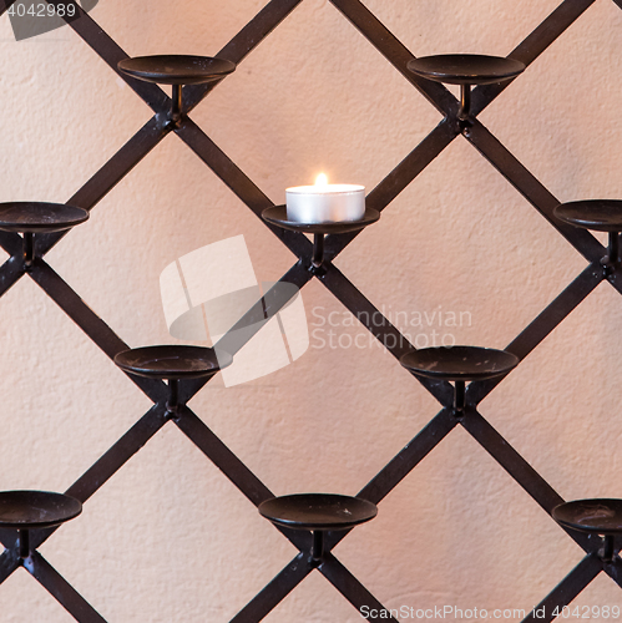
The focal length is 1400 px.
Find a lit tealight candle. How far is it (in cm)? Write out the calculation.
Position in the image: (325, 202)
Edge pixels: (287, 203), (364, 201)
Apparent size = √((364 − 287)² + (203 − 201)²) = 77 px
Physical size ≈ 3.7 cm
Distance = focal length × physical size ÷ apparent size = 1400 × 3.7 ÷ 77 = 67.3 cm
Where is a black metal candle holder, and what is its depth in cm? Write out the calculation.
Position in the image: (459, 366)
Edge pixels: (400, 363), (515, 366)
Apparent size = √((515 − 400)² + (366 − 363)²) = 115 px
Physical size ≈ 5.8 cm
Distance = focal length × physical size ÷ apparent size = 1400 × 5.8 ÷ 115 = 70.6 cm
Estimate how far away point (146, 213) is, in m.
0.83
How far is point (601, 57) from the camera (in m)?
0.81
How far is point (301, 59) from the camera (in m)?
0.82
